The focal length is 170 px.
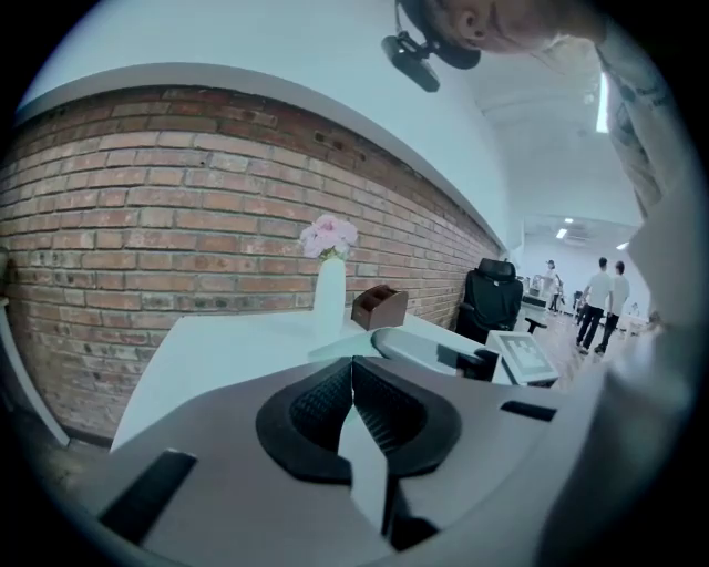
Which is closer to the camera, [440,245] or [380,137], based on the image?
[380,137]

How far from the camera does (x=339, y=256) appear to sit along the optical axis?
367 millimetres

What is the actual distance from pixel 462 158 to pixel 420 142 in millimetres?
495

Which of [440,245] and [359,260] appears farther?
[440,245]

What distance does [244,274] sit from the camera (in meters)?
0.436

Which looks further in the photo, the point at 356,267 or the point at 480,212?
the point at 480,212

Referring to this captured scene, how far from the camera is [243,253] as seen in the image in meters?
0.425

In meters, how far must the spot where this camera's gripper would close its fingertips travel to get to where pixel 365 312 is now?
0.381

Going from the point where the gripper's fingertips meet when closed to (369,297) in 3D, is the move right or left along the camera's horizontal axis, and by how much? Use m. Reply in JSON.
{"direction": "right", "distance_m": 0.048}

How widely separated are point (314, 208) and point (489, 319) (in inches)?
59.54

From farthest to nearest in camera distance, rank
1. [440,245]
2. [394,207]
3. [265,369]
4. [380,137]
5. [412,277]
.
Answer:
1. [440,245]
2. [412,277]
3. [394,207]
4. [380,137]
5. [265,369]

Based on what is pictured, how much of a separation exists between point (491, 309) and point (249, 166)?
5.746 feet

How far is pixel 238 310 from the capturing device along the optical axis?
1.453ft

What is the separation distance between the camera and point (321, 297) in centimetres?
37.1

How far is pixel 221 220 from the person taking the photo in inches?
14.73

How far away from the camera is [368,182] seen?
0.616 metres

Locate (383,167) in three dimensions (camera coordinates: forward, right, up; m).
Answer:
(0.644, 0.138, 0.488)

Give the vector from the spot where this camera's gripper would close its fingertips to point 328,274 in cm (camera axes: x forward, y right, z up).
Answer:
(25.6, -6.1, 6.5)

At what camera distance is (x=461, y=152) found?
2.532 feet

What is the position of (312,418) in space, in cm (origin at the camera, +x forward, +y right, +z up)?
(6.4, -1.9, -6.6)

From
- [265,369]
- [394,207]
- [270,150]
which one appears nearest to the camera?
[265,369]

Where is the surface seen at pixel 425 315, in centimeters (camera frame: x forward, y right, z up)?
(105.2, 49.4, -24.1)

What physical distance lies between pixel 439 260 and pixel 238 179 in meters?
1.120

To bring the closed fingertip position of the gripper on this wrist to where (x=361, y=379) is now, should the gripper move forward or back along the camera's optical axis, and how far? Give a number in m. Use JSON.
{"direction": "back", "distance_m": 0.018}

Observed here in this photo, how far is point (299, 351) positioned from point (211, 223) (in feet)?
1.347

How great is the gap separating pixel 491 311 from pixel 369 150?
147.0 cm

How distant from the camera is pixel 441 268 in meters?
1.066
